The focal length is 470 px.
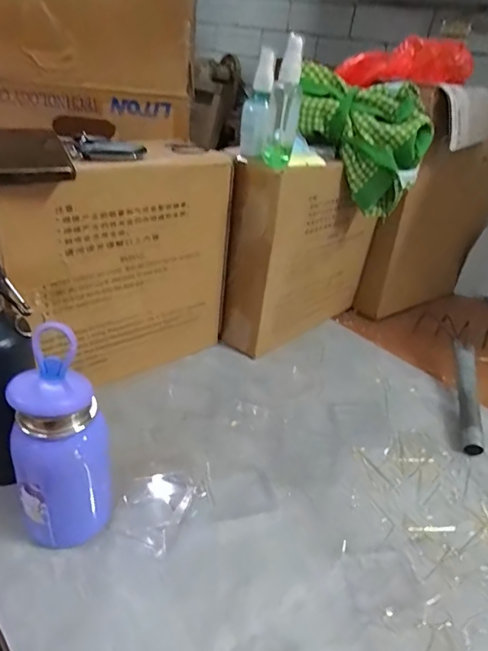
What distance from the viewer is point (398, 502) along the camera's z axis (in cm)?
49.9

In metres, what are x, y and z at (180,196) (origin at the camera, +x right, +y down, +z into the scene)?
(-0.076, -0.153, 0.555)

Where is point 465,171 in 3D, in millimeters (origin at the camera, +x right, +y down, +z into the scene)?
(410, -285, 863)

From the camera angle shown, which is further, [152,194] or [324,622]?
[152,194]

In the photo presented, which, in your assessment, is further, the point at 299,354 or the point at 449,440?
the point at 299,354

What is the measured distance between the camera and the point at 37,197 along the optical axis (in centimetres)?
44.9

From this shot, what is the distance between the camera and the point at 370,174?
2.088 ft

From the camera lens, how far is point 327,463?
53.4 centimetres

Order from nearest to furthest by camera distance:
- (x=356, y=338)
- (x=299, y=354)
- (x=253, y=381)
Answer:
(x=253, y=381) → (x=299, y=354) → (x=356, y=338)

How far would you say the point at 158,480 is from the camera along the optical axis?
1.576ft

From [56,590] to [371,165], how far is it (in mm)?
595

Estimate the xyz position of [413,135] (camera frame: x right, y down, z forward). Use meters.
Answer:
(0.219, -0.245, 0.602)

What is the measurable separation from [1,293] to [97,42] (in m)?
0.540

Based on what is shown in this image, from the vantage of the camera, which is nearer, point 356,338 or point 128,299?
point 128,299

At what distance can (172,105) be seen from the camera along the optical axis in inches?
28.10

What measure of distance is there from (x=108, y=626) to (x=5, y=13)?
29.67 inches

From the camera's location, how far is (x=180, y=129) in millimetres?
752

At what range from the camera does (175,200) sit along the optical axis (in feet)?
1.816

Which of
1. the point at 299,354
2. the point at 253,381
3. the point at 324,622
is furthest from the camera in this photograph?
the point at 299,354

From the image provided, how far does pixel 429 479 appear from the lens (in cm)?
53.5

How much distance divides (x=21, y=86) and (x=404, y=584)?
0.789 metres

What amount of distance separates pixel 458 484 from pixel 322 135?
484 millimetres

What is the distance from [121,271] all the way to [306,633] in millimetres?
411
